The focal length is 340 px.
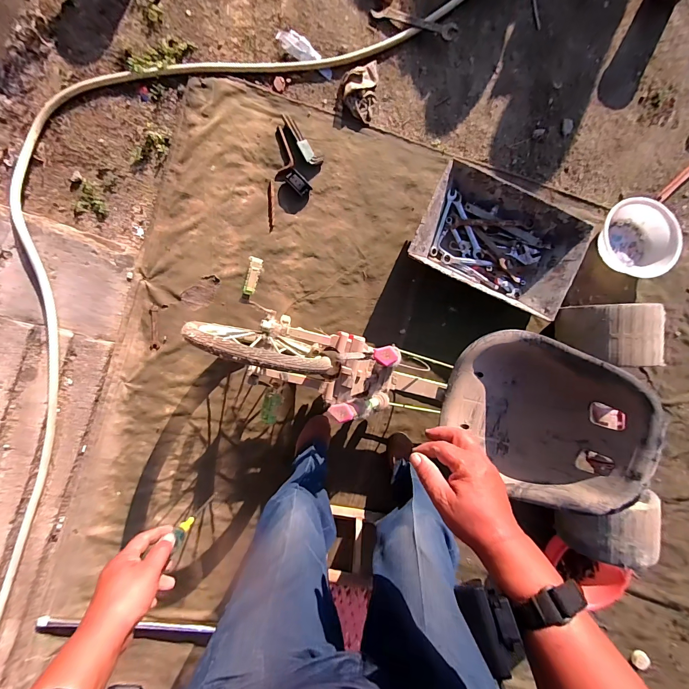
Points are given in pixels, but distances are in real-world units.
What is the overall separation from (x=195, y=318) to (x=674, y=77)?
1.68m

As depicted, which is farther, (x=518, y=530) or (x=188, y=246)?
(x=188, y=246)

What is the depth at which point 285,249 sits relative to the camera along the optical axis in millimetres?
1063

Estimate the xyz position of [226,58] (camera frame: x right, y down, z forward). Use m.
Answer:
(-0.346, -0.841, 1.003)

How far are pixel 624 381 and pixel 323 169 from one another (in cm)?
95.2

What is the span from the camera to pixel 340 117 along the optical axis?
40.81 inches

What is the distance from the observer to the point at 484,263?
1.06 metres

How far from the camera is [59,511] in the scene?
1.05 metres

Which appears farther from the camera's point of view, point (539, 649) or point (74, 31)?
point (74, 31)

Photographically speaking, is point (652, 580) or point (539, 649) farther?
point (652, 580)

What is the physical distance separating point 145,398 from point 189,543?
1.617 ft

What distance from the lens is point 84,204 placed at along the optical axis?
1.02m

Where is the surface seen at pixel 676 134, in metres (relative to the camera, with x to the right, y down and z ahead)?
(1.051, -0.666, 1.082)

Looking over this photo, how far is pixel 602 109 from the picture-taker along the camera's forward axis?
1.07 m

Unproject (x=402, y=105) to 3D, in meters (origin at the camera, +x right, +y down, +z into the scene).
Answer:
(0.177, -0.731, 1.045)

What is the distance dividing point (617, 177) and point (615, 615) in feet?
4.75

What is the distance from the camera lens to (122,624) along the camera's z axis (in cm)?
37.6

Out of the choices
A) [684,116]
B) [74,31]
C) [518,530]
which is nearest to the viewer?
[518,530]

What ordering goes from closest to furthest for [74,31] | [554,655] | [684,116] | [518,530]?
[554,655], [518,530], [74,31], [684,116]

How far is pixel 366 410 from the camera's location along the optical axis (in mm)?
723

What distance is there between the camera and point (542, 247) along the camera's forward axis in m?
1.03

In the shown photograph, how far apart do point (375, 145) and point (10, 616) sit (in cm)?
182.5

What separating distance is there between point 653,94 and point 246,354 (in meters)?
1.48
